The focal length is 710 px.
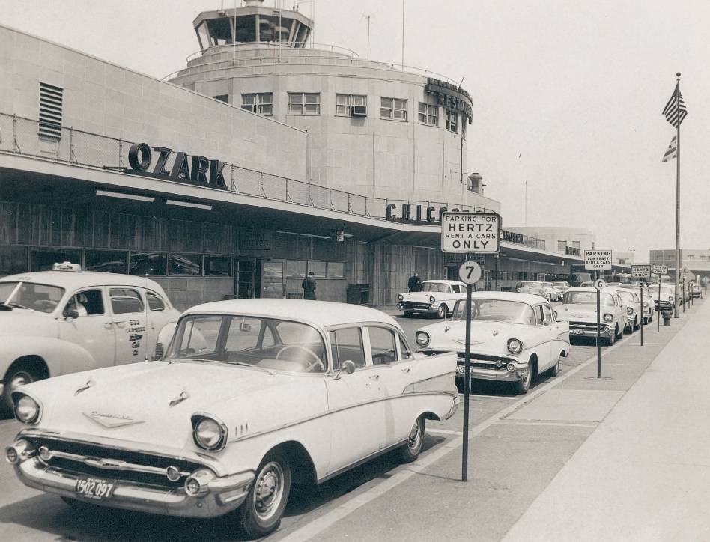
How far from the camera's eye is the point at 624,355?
57.5 feet

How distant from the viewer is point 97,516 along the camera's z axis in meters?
5.06

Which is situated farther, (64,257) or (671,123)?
(671,123)

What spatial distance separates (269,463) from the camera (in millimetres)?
4711

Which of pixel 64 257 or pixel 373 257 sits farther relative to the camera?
pixel 373 257

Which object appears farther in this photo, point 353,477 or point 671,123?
point 671,123

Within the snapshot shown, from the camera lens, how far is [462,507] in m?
5.54

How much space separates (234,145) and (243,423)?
26675mm

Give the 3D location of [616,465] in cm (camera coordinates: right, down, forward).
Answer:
(249, 185, 675)

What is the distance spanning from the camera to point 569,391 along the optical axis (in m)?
11.7

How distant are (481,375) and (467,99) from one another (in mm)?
41108

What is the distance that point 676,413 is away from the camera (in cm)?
937

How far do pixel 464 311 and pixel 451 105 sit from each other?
120ft

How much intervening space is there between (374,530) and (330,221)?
87.7ft

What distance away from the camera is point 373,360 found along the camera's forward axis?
6.27 m

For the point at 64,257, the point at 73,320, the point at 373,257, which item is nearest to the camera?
the point at 73,320

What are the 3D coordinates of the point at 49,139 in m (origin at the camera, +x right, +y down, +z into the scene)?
(-8.71, -3.75, 20.27)

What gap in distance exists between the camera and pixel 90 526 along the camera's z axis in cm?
484

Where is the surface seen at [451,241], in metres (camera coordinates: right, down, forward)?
(0.95, -0.29, 6.97)

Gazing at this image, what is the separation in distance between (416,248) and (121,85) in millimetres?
24457

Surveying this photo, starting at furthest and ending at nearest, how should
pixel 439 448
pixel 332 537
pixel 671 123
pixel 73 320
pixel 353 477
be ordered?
1. pixel 671 123
2. pixel 73 320
3. pixel 439 448
4. pixel 353 477
5. pixel 332 537

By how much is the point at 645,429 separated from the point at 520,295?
4756 mm

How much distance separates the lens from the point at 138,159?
20.6m
